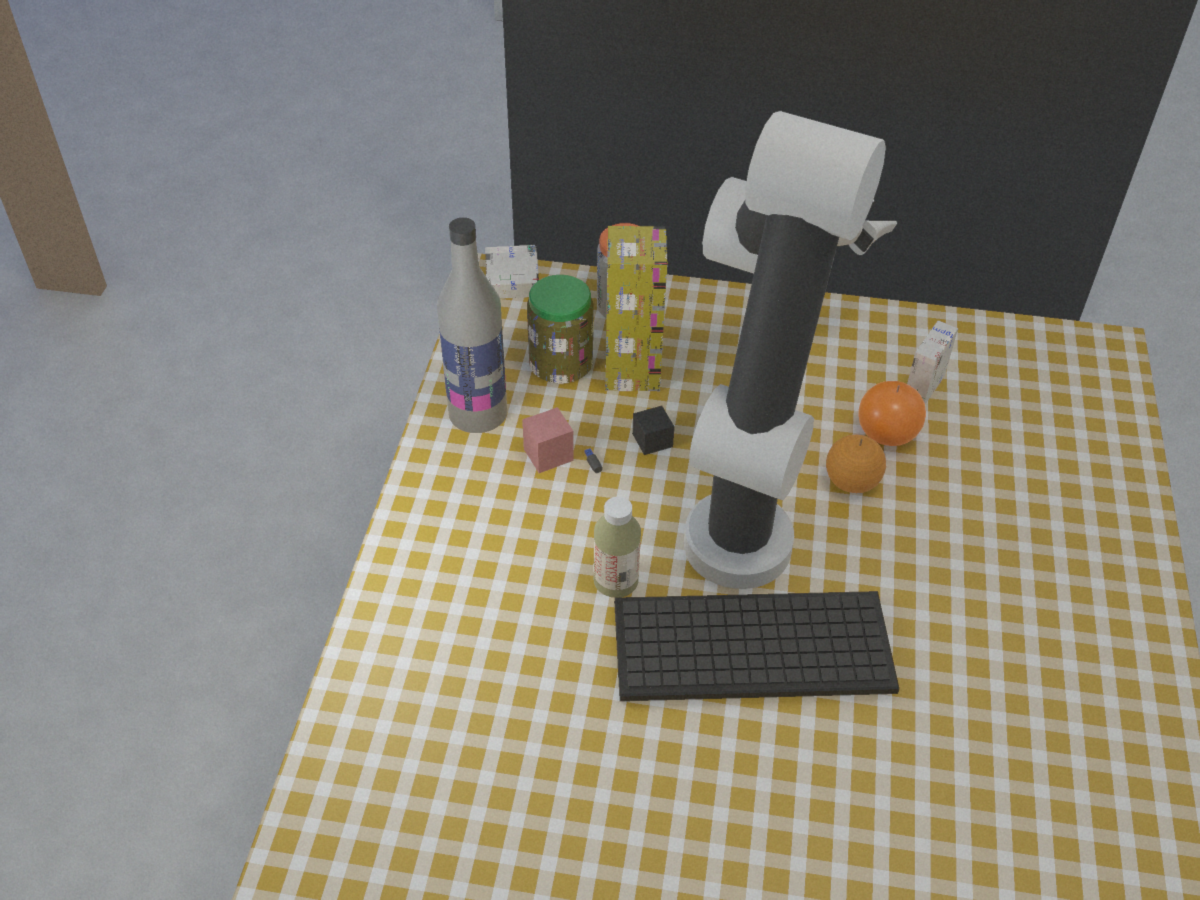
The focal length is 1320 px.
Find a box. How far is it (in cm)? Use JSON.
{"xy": [932, 359], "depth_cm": 165.7}
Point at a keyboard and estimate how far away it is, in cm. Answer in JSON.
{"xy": [752, 646], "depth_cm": 144.3}
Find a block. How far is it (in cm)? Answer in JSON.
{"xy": [548, 440], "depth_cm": 160.0}
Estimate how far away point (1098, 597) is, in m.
1.51
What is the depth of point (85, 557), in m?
2.36
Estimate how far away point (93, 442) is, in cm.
255.1
